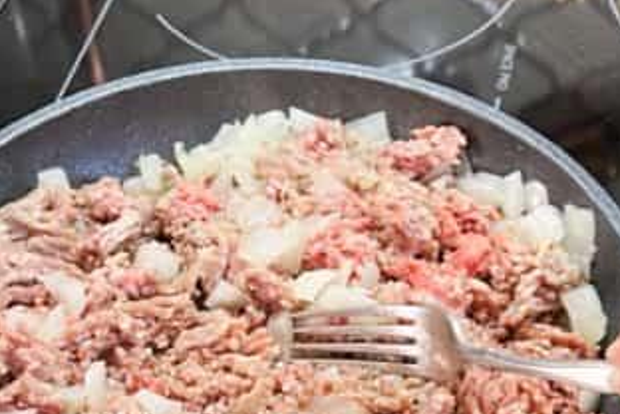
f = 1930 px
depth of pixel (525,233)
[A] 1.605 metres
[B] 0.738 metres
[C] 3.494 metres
B

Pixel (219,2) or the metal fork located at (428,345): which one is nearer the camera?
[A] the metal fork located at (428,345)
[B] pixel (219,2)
A

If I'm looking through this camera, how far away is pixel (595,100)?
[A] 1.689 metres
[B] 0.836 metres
B

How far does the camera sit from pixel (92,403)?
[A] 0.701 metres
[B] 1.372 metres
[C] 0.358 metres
A

